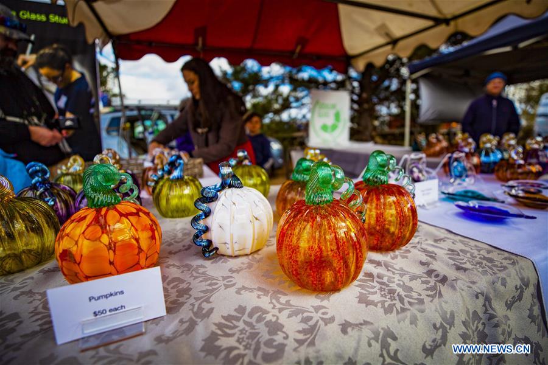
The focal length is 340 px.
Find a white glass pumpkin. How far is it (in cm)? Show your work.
Location: (238, 221)
Edges: (217, 252), (259, 192)
Size in the image = √((259 - 217)² + (252 - 192)²) = 73 px
Actual size ≈ 10.8 cm
Distance = focal length × actual size / size in the image = 340 × 10.8 / 73 = 50.3 cm
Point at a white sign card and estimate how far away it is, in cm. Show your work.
Location: (106, 302)
Edges: (51, 316), (163, 289)
Size in the image = √((163 - 51)² + (316 - 289)²) = 115 px
Actual size ≈ 12.2 cm
Distance = focal length × actual size / size in the image = 340 × 12.2 / 115 = 36.1 cm
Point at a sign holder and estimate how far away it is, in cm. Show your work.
Location: (112, 328)
Edges: (80, 339), (144, 317)
Size in the image = √((144 - 80)² + (339 - 317)²) = 68 px
Actual size ≈ 7.1 cm
Distance = focal length × actual size / size in the image = 340 × 7.1 / 68 = 35.5 cm
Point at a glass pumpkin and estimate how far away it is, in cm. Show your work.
Location: (322, 234)
Edges: (317, 290), (328, 165)
Size in the image = √((328 - 317)² + (290 - 165)²) = 125 px
Actual size ≈ 15.3 cm
Distance = focal length × actual size / size in the image = 340 × 15.3 / 125 = 41.6 cm
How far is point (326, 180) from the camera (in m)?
0.412
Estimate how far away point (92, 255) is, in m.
0.397
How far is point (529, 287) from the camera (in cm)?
48.2
